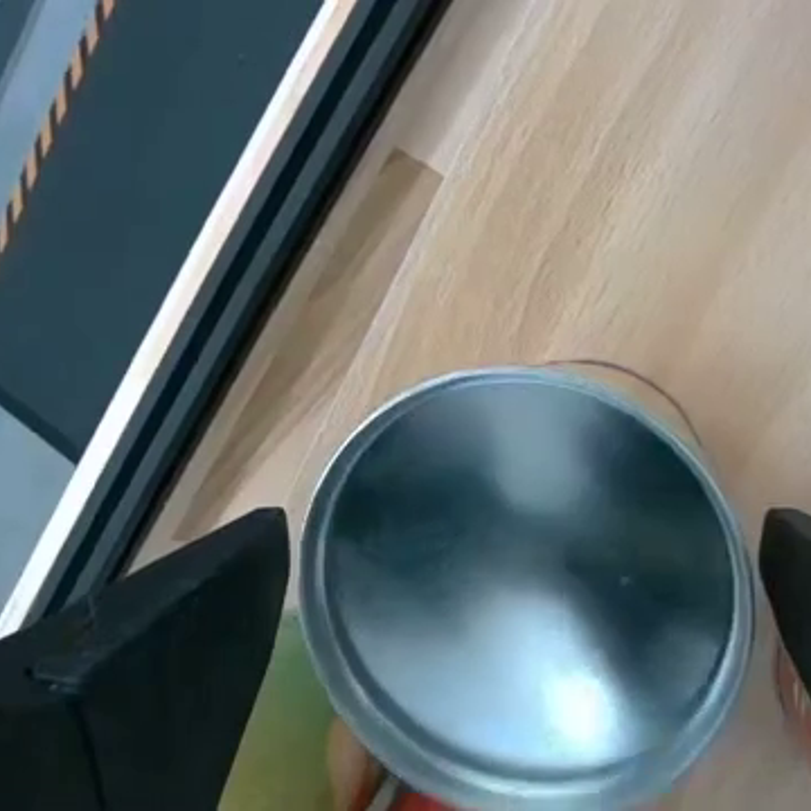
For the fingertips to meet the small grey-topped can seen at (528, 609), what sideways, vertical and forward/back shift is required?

The gripper-frame move from the fingertips to the small grey-topped can seen at (528, 609) is 0.0 centimetres left, 0.7 centimetres down and 0.8 centimetres back.

